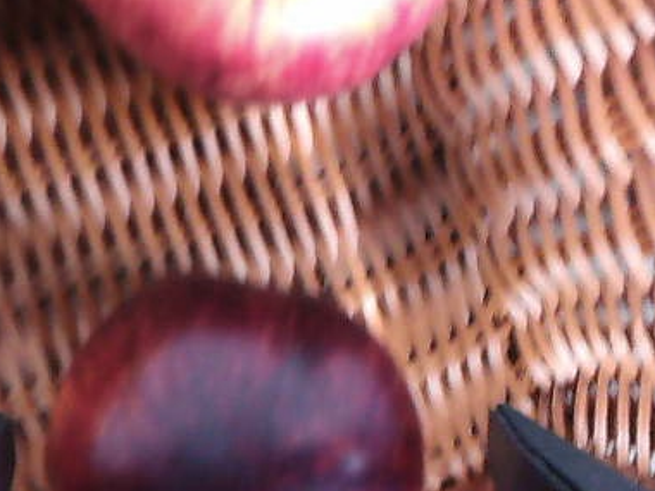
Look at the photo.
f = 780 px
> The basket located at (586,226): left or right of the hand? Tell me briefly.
That's right.
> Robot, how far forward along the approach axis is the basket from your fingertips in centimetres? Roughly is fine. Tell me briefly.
Approx. 4 cm.
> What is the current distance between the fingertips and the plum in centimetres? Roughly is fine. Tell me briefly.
roughly 2 cm
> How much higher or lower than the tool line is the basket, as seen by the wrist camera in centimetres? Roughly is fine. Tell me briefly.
The basket is 2 cm up.
